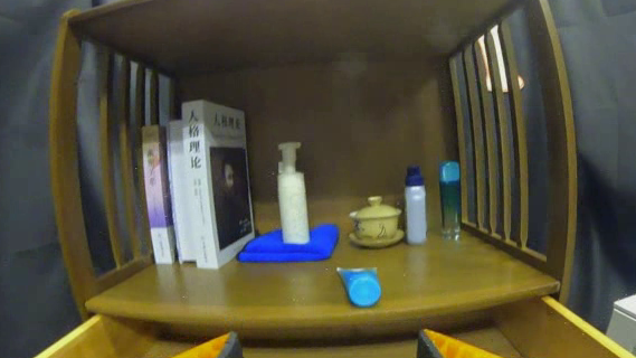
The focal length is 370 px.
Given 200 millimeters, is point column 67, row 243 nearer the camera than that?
No.
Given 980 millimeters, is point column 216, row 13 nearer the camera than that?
Yes.
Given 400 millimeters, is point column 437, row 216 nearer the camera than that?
No.
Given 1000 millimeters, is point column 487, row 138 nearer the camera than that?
Yes.
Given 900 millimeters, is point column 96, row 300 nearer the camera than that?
Yes.
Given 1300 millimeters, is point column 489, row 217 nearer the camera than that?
Yes.
